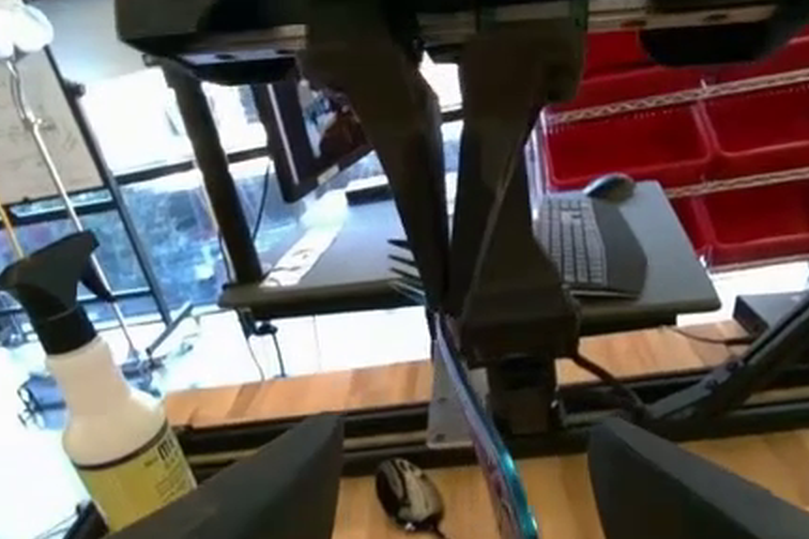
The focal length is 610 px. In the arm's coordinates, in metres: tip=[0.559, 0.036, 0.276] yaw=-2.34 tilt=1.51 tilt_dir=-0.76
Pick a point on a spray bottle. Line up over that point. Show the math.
Spray bottle: at (117, 438)
Going straight down, the gripper lands: below the image
Offset right in the image ≈ -0.242 m
Offset up in the image ≈ 0.260 m
Image right, in the arm's axes = (cos(yaw), sin(yaw)) = (cos(-2.34), sin(-2.34)) = (-0.696, -0.718)
Image up, in the arm's axes = (-sin(yaw), cos(yaw)) = (0.718, -0.696)
Move = offset right × image right + offset up × image up = -0.242 × (-0.696, -0.718) + 0.260 × (0.718, -0.696) = (0.355, -0.007) m
Target = tip + move = (0.559, 0.036) + (0.355, -0.007) = (0.914, 0.029) m
Length of the move = √(0.355² + (-0.007)²) = 0.355 m
Lined up before moving (within 0.02 m)? 0.355 ≥ 0.02, so no
